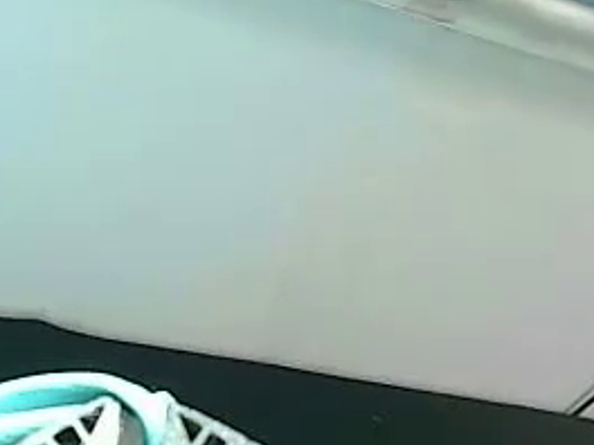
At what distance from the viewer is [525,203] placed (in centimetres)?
55.5

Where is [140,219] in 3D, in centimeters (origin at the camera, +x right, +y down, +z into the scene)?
(-8.1, -0.2, 52.3)

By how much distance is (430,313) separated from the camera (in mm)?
608

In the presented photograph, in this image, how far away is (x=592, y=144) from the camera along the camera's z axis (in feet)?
1.739

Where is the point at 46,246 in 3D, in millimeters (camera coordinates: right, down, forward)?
(-131, 12, 525)

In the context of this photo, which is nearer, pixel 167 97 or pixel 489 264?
pixel 167 97

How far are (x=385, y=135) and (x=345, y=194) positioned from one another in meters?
0.042

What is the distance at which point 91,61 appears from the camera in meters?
0.450

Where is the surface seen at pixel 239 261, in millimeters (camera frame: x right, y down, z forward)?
(-31, 21, 555)

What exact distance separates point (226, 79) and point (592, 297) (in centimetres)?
27.7

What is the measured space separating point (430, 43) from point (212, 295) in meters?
0.191

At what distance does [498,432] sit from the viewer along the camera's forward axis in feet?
2.079

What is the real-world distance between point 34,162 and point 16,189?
2.1cm

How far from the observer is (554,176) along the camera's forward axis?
544 mm

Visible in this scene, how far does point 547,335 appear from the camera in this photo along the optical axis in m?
0.639

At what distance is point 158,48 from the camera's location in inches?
17.65

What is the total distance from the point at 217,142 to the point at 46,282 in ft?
0.424

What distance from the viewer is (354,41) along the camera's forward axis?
460 mm

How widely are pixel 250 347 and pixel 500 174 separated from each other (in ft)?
0.579

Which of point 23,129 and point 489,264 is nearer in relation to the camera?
point 23,129
